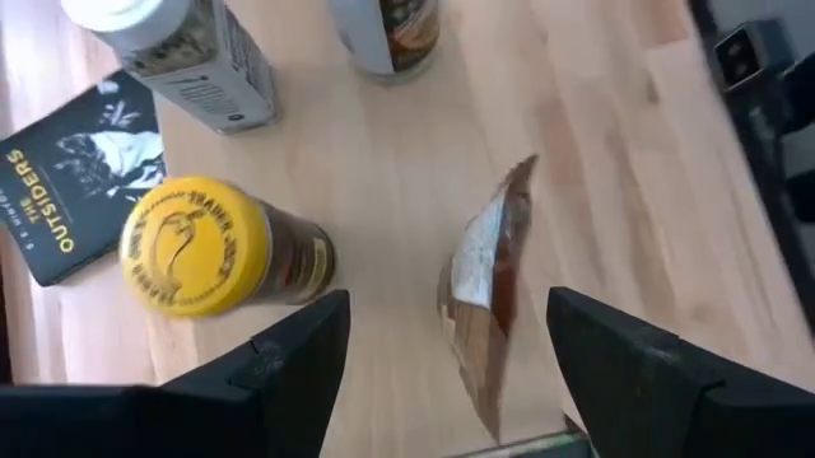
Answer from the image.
In camera-relative terms, what left/right, up/down and forward/back movement carries the book at x=83, y=159 to the position of the white-lidded jar at x=180, y=40? In mm, please. Use signs: + is left and down and forward. Answer in JSON.

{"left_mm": -224, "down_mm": -6, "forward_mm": -231}

Does the lid at x=131, y=23 fall inside a 87 mm radius around the gripper's fingertips? Answer in JSON.

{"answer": false}

